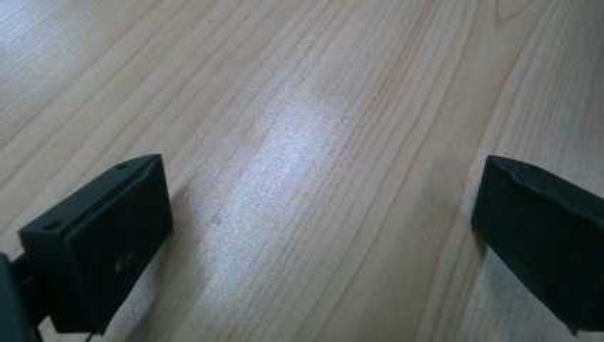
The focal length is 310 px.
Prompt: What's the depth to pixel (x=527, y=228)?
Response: 7.0 centimetres

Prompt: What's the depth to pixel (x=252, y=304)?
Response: 8.8 centimetres

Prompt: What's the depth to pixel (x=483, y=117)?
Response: 11.2 centimetres

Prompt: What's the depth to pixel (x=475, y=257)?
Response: 9.3 centimetres

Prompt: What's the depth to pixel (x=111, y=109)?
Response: 11.1 centimetres

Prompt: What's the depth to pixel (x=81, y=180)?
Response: 10.1 centimetres

